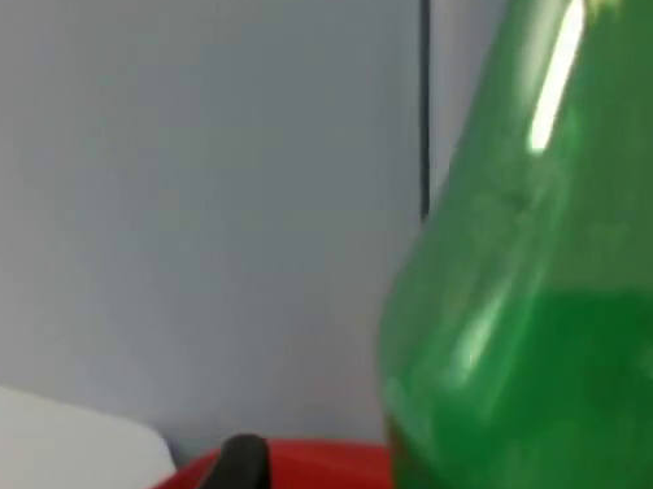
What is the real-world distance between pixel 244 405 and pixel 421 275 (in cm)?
9.7

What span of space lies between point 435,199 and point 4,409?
0.845 ft

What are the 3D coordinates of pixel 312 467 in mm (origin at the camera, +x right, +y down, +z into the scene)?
(-5, 82, 288)

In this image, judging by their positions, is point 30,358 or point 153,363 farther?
point 30,358

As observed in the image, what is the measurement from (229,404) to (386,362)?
2.97 inches

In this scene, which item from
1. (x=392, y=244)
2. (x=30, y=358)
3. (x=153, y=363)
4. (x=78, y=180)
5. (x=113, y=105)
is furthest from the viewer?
(x=30, y=358)

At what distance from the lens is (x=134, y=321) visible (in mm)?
329

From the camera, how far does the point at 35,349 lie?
367 mm

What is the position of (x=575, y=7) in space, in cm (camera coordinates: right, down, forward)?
(7.0, -6.7, 23.1)

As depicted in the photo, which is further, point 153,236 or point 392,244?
point 153,236

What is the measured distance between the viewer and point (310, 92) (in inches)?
9.99

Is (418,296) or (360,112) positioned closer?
(360,112)

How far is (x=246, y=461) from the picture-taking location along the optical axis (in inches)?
4.10

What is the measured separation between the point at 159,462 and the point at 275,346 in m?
0.088

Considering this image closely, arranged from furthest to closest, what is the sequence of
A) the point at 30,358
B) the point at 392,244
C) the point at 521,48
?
the point at 30,358, the point at 392,244, the point at 521,48

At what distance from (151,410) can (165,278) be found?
7.2cm

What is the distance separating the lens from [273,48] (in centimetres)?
25.4

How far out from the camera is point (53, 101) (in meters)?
0.301

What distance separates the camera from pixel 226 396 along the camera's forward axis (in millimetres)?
323

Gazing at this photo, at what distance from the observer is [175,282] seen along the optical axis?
1.017 feet

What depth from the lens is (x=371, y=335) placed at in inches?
11.03

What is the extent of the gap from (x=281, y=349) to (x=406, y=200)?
0.273ft

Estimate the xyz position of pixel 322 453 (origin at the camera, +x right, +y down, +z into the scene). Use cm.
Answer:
(-0.1, 7.9, 29.6)
